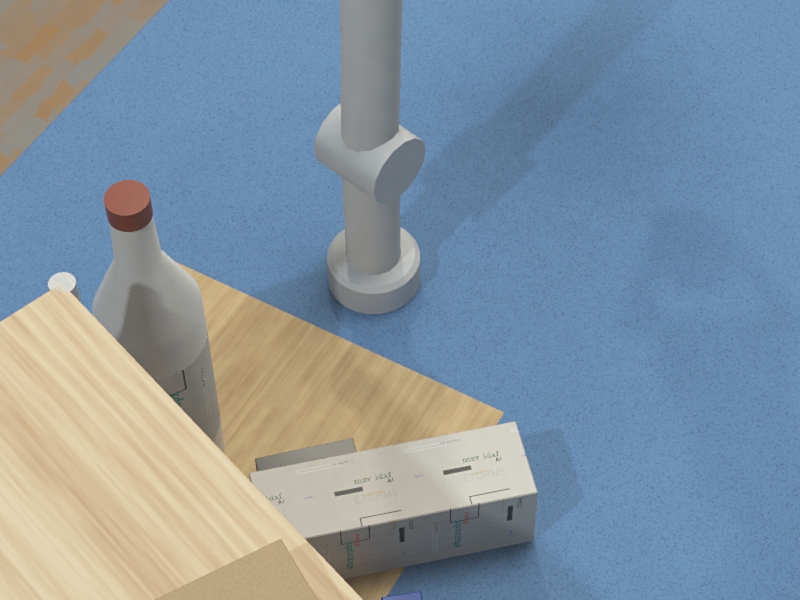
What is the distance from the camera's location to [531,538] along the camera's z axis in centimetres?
145.4

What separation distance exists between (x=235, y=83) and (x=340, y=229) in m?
0.192

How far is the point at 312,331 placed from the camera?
1.576m

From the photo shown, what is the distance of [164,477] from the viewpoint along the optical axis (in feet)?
3.726

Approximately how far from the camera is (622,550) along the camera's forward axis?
4.767 feet

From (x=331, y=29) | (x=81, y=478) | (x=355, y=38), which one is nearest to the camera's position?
(x=81, y=478)

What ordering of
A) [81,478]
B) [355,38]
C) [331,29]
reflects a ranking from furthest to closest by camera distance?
[331,29]
[355,38]
[81,478]

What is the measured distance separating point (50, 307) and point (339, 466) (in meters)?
0.293

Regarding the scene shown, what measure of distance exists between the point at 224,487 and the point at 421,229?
21.52 inches

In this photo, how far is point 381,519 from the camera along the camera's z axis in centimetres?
139.1

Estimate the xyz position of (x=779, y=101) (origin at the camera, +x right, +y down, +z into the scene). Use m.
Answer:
(0.331, -0.173, 1.720)

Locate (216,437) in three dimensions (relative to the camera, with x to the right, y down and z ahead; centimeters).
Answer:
(-13.7, 10.3, 147.2)

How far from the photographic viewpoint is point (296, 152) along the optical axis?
1691 mm

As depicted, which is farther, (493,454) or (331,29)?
(331,29)

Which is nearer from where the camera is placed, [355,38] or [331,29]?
[355,38]

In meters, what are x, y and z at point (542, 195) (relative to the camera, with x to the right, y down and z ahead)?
(0.120, -0.088, 1.659)

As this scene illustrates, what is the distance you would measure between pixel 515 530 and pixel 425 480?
8.2 centimetres

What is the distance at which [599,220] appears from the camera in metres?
1.642

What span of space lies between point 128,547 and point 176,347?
0.863 ft

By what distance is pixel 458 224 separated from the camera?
64.61 inches

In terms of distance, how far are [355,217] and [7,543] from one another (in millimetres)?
488

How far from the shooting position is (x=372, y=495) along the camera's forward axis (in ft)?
4.604
